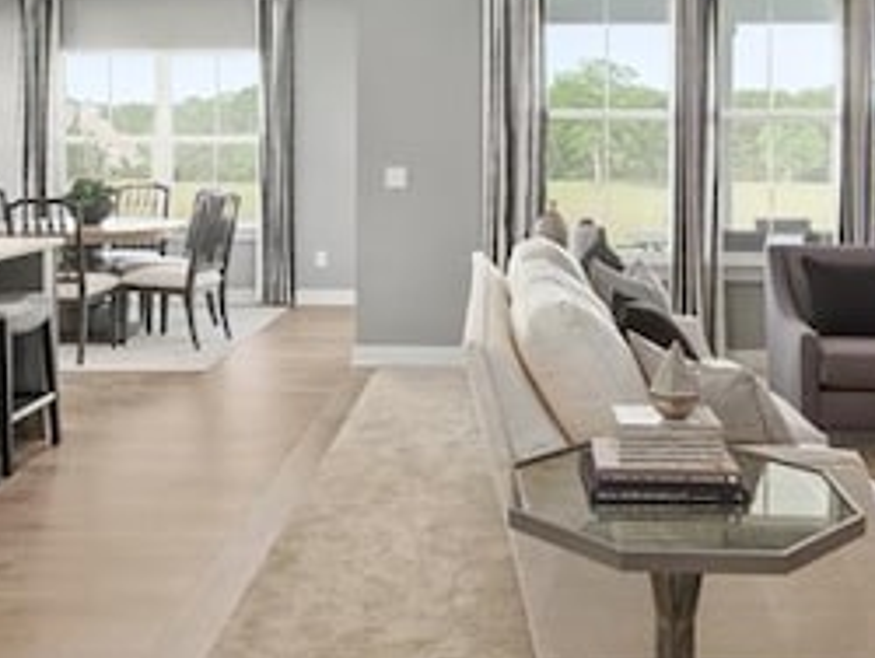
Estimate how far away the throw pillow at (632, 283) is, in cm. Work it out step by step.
Edge pixels: (588, 278), (672, 305)
True size ~ 29.5 cm
Size in the image = sqrt((672 - 588)**2 + (305 - 278)**2) = 88 px
Focal length ~ 1180 px
Distance from the camera = focal length * true size / size in the image = 1180 * 29.5 / 88 = 395.6 cm
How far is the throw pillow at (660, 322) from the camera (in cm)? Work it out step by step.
Edge pixels: (612, 315), (700, 351)
True size ~ 29.0 cm
Size in the image = sqrt((700 - 612)**2 + (351 - 315)**2) = 95 px
Distance from the camera = focal length * true size / size in the image = 1180 * 29.0 / 95 = 360.2 cm
